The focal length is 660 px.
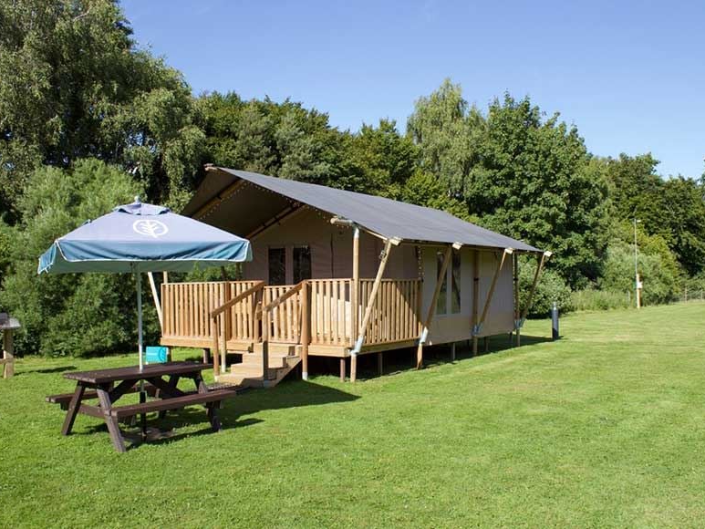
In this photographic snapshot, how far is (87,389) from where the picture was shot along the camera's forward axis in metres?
8.30

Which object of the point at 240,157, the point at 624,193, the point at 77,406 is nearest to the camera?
the point at 77,406

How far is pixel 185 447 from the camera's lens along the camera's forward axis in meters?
6.82

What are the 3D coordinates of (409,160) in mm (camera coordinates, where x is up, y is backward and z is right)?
(6820, -42994, 3753)

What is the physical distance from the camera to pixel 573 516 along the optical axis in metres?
4.82

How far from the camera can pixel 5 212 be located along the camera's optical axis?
72.9 feet

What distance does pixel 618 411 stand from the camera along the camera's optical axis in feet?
28.6

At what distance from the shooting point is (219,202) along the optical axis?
1336 cm

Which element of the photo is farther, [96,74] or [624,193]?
[624,193]

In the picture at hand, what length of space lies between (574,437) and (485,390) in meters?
3.22

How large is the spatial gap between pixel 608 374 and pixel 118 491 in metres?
9.58

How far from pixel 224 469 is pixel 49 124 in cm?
2053

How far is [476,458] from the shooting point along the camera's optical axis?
6.39m

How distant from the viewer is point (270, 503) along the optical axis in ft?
16.7

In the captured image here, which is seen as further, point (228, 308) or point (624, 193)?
point (624, 193)

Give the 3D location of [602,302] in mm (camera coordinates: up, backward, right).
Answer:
(-2232, -38755, 14753)

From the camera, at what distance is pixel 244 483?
5.56m

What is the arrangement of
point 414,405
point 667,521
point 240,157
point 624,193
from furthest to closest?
point 624,193 > point 240,157 > point 414,405 > point 667,521

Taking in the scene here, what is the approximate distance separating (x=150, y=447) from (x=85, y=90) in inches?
829

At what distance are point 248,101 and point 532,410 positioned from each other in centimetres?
3160

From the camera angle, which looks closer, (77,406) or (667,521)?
(667,521)

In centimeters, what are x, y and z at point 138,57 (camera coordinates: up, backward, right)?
(823, -2634, -853)

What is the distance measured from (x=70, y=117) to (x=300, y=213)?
14335mm
